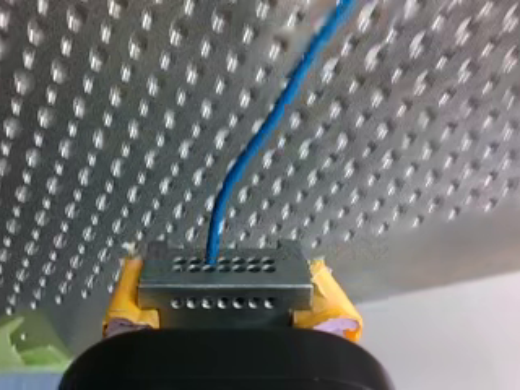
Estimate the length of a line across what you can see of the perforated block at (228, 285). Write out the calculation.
True size ≈ 4.0 cm
Opposite edges: (138, 290), (308, 282)
Size in pixels = √((308 − 138)² + (290 − 282)²) = 170 px
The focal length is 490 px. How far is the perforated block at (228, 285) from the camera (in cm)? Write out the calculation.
Depth = focal length × true size ÷ size in pixels = 490 × 4.0 ÷ 170 = 11.5 cm
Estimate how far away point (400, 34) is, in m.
0.22
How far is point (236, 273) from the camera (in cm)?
11.7
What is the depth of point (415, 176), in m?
0.27
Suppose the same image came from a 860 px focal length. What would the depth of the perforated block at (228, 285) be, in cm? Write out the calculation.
Depth = focal length × true size ÷ size in pixels = 860 × 4.0 ÷ 170 = 20.2 cm
